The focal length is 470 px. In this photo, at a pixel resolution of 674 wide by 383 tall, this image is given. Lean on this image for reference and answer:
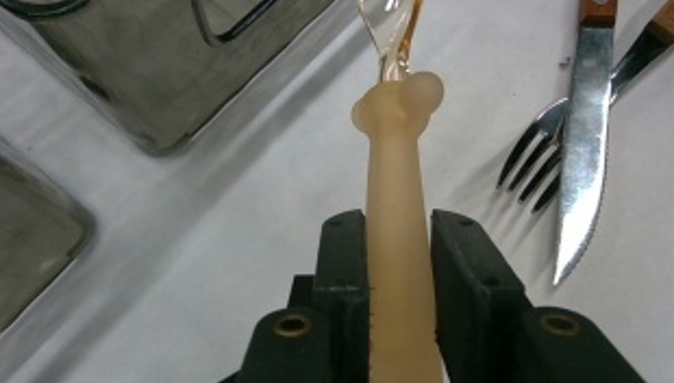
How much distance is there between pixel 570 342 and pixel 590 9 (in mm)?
172

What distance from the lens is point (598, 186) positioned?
16.9cm

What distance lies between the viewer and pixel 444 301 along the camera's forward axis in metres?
0.084

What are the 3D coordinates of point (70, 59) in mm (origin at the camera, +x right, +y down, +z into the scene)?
(-62, -31, 115)

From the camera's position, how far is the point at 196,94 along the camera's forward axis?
156 millimetres

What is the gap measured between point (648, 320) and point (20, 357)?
0.684 ft

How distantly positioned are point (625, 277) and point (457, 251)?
117 mm

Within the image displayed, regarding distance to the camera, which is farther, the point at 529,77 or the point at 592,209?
the point at 529,77

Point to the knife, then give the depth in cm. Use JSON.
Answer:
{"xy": [581, 120], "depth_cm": 17.6}

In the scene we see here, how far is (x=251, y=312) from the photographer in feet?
0.509

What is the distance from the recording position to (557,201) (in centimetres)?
17.0

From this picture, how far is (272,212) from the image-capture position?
167mm

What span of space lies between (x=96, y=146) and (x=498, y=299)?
153mm

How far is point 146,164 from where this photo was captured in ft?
0.560

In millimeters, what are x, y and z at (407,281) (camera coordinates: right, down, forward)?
(13, 17, 86)

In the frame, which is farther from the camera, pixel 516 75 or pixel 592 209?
pixel 516 75

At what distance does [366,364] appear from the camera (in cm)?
7.4

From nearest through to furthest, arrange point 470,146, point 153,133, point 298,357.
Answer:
point 298,357 < point 153,133 < point 470,146
